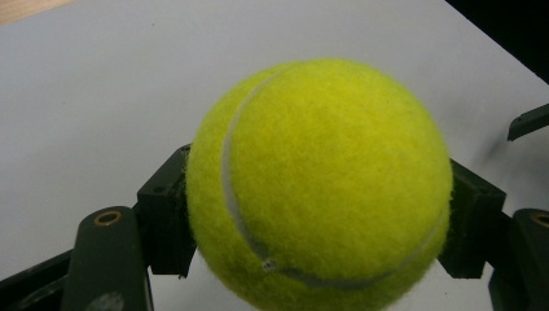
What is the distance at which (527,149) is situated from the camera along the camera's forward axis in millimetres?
320

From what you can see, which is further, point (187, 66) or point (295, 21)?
point (295, 21)

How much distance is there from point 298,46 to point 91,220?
0.262m

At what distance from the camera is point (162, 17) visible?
10.01 inches

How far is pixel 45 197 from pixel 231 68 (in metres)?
0.167

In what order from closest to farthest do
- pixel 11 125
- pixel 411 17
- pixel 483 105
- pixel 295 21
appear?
pixel 11 125 < pixel 295 21 < pixel 483 105 < pixel 411 17

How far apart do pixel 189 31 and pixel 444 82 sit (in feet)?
0.948

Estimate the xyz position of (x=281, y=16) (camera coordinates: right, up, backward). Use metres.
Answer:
(0.007, 0.148, -0.297)

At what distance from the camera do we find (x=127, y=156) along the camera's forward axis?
19.8 cm

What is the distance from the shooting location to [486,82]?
35.1 cm

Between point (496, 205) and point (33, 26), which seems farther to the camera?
point (33, 26)

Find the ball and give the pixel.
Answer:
(320, 185)

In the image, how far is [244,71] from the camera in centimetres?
25.5

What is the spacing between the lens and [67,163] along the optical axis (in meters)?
0.186

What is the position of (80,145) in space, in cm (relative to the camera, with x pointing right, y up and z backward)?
(-13.4, 0.7, -19.3)

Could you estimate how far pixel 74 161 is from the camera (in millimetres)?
188

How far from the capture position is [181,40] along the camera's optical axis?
0.820 ft

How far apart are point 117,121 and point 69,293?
183 mm
